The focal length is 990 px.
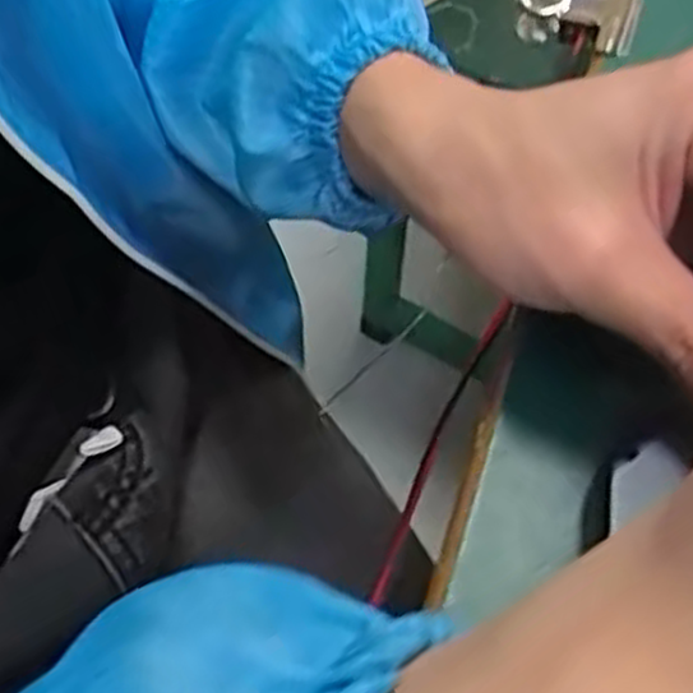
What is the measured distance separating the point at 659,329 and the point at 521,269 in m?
0.036

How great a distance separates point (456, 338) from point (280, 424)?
614 mm

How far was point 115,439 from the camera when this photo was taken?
39.3 cm

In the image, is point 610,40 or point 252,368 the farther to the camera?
point 252,368

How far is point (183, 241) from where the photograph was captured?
40.9 cm

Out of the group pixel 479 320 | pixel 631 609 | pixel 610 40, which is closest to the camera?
pixel 631 609

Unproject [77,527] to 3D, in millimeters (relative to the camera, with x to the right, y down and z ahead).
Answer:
(-99, 66, 381)

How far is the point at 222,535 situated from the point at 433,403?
0.666 meters

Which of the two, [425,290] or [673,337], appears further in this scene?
[425,290]

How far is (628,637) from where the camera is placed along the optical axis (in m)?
0.103

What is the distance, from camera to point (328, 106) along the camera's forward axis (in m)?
0.294

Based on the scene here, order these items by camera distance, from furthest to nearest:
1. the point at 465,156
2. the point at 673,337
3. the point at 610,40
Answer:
1. the point at 610,40
2. the point at 465,156
3. the point at 673,337

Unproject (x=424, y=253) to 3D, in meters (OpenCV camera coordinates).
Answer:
(0.083, -0.099, 1.051)

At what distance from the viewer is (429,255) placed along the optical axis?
1046mm

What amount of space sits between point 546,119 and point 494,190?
22 mm

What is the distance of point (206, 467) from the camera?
1.427ft

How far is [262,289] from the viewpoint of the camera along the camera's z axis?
485mm

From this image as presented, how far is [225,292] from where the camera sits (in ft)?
1.455

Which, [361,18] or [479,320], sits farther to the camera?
[479,320]

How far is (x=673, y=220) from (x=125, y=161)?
0.204m

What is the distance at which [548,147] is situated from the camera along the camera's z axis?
233mm

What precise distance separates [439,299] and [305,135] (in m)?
0.763

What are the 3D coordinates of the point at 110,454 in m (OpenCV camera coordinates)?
(-0.090, 0.041, 0.394)
